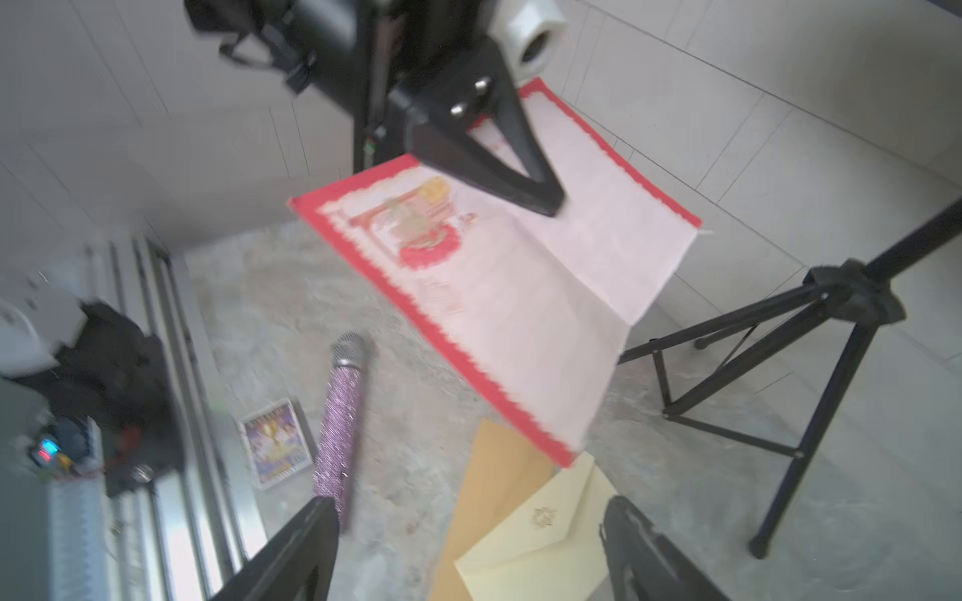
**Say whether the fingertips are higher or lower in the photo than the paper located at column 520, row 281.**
In the photo, the fingertips appear lower than the paper located at column 520, row 281.

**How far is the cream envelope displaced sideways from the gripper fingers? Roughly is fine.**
I need to move sideways to line up with the cream envelope, and the move is 3 inches to the right.

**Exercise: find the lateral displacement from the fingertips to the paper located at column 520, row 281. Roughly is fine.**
Taken left-right from the claw, the paper is located 1 inch to the right.

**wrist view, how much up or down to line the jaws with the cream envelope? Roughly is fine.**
In the wrist view, the vertical jog that puts the tool tip in line with the cream envelope is 12 inches down.

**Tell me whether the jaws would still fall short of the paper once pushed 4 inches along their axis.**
no

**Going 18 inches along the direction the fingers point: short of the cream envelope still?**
no

